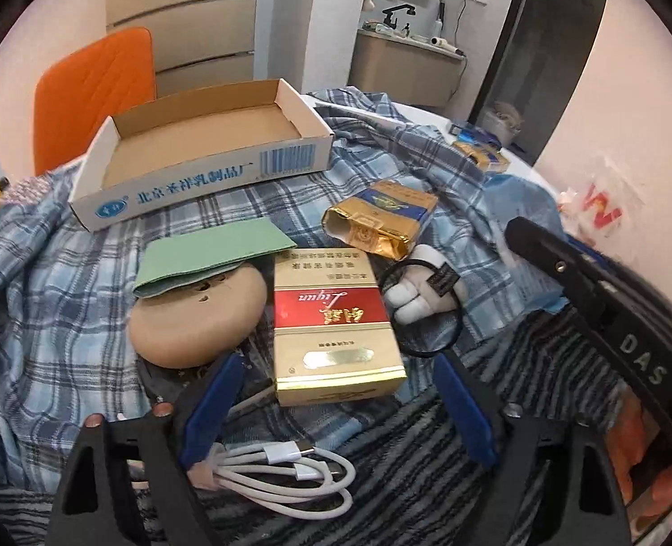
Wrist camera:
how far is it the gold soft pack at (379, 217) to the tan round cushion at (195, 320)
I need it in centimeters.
about 12.1 cm
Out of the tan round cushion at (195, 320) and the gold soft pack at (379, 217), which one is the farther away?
the gold soft pack
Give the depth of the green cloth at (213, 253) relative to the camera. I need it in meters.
about 0.145 m
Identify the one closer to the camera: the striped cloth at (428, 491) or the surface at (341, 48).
the striped cloth at (428, 491)
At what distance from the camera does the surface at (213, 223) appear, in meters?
about 0.195 m
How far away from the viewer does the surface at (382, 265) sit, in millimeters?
about 172 mm
